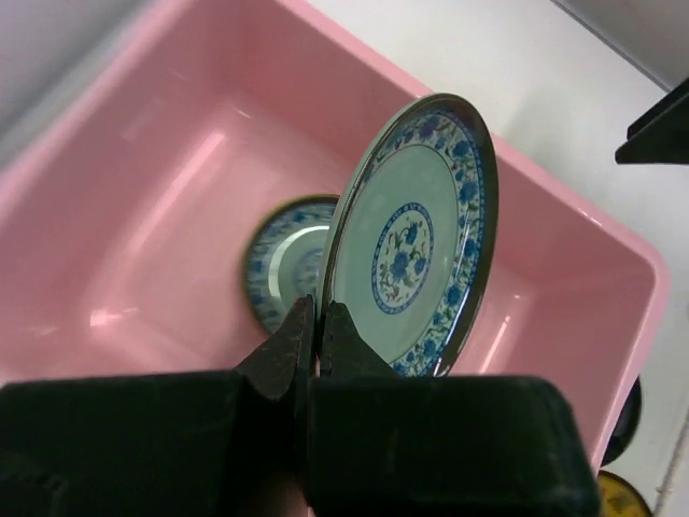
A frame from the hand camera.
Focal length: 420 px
[request] Say the depth of pixel (649,238). Measure in centimeters. A rough figure will do. Say it as you would aloud.
[reply] Fifty-one centimetres
[request] From this vantage point, how far off is pixel (630,25) in centimeters? A rough figure will do. Say it as you would aloud.
[reply] Fifty-eight centimetres
[request] Looking at this photo, would you say pixel (549,119) is nearer to the camera than pixel (247,24)? Reply YES or NO.
[reply] NO
[request] Tell me how far into the scene pixel (662,122) sits, measured from the camera. Measure in centimeters. A rough figure will do. Say it as you would aloud.
[reply] Twenty-nine centimetres
